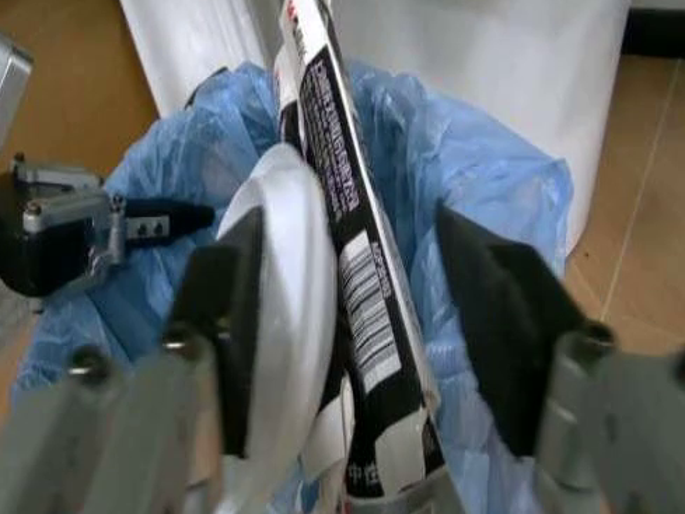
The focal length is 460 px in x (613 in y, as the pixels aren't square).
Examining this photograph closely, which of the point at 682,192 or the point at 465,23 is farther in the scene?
the point at 682,192

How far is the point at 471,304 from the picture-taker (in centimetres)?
11.3

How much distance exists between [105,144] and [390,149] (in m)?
0.746

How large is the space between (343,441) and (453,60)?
0.348m

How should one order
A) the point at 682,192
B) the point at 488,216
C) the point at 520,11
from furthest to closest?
the point at 682,192, the point at 520,11, the point at 488,216

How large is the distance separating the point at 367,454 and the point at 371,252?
0.043m

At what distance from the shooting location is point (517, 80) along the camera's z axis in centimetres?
42.2

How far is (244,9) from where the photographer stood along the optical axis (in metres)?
0.653

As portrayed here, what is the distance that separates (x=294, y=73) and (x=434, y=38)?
24.6cm

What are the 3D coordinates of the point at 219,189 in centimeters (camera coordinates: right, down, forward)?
(-8.2, -3.4, 29.6)

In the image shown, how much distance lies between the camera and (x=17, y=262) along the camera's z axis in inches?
8.01

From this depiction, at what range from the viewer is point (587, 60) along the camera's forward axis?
45.1 cm

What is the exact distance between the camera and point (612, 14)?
1.483 ft

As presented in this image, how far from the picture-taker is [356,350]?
13.0 centimetres

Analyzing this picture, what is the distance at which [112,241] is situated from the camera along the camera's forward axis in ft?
0.806

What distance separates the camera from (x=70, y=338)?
23.7cm

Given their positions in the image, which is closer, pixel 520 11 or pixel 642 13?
pixel 520 11

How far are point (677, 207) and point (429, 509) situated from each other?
0.644 metres

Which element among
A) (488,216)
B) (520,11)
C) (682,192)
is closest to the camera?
(488,216)

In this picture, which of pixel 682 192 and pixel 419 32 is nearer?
pixel 419 32

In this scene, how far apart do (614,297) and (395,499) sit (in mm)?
531

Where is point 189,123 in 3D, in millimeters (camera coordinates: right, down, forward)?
(-93, -61, 268)

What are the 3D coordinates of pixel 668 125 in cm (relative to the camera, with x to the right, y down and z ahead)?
(47.6, -14.5, 69.6)
